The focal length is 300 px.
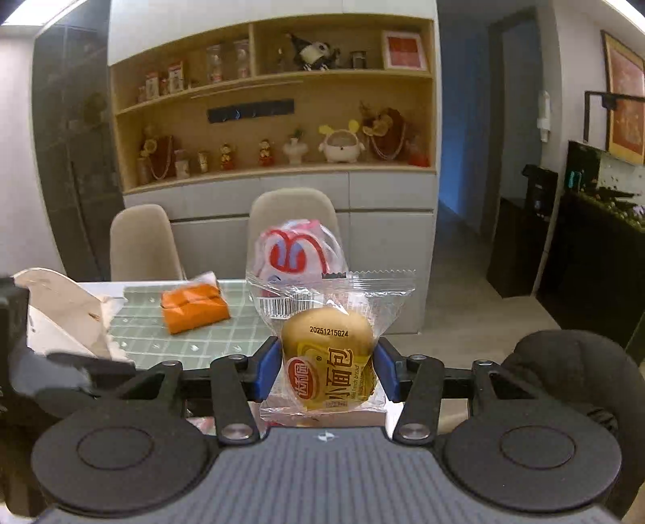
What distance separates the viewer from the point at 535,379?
0.433 m

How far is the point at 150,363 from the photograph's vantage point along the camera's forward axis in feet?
1.749

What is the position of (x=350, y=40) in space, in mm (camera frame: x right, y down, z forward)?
(126, -1193, 1198)

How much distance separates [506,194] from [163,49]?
2.961 metres

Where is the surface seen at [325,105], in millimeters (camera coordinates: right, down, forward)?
(-2, -878, 1407)

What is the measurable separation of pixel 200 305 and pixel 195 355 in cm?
12.2

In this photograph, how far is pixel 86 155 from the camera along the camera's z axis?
1.289 m

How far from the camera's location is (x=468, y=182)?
3036 millimetres

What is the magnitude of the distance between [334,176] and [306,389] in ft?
4.346

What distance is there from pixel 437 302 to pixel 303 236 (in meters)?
1.691

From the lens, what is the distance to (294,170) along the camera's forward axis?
4.436 feet

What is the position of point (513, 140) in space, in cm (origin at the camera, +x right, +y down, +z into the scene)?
(174.7, -122.5, 220.1)

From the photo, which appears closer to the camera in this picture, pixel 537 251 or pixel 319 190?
pixel 319 190

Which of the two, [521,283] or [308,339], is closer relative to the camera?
[308,339]

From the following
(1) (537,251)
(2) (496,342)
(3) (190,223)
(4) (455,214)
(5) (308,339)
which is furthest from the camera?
(4) (455,214)

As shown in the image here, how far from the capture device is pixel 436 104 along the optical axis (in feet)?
3.747

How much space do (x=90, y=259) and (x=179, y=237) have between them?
0.791 metres

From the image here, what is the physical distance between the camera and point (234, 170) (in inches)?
57.67

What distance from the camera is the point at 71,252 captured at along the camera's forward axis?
1.513 meters

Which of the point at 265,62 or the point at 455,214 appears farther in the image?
the point at 455,214

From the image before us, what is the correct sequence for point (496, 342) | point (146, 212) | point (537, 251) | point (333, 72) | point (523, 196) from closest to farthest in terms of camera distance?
point (333, 72) < point (146, 212) < point (496, 342) < point (537, 251) < point (523, 196)

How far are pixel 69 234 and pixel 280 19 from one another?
1.828 metres

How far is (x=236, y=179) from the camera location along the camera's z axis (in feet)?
4.449
